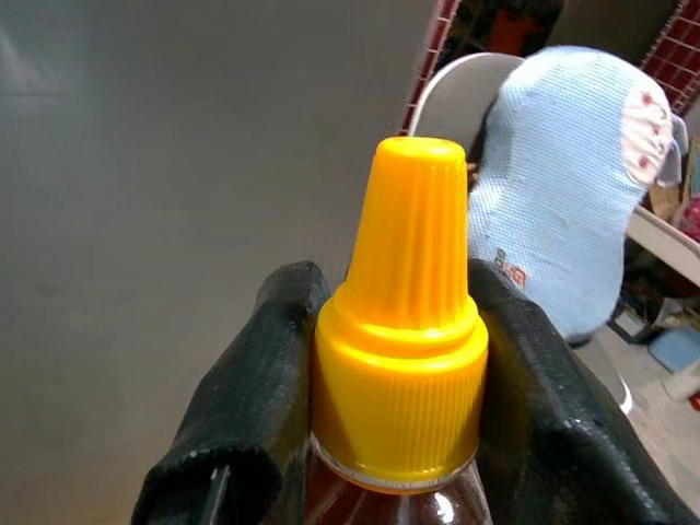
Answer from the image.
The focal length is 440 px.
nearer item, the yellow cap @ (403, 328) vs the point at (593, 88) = The yellow cap @ (403, 328).
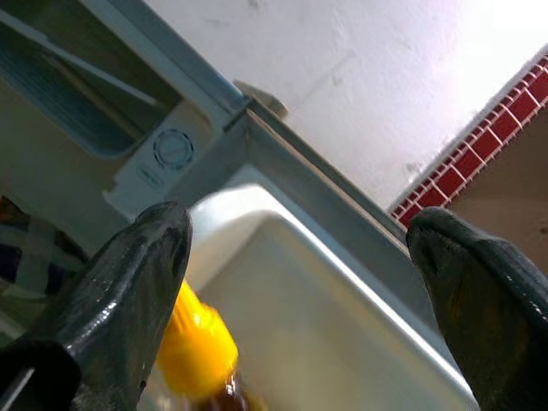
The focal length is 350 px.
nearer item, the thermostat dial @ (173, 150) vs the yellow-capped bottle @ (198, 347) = The yellow-capped bottle.
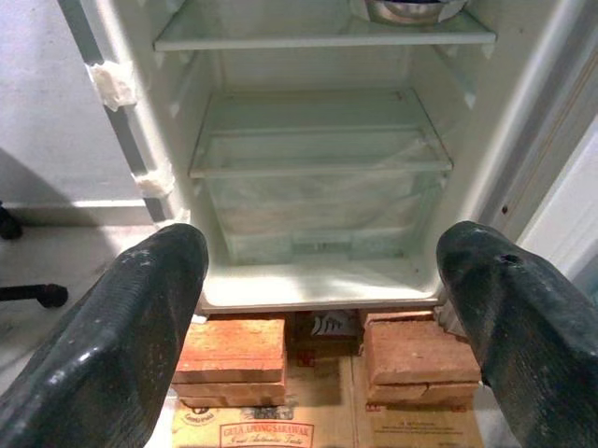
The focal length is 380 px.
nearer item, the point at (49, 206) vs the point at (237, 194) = The point at (237, 194).
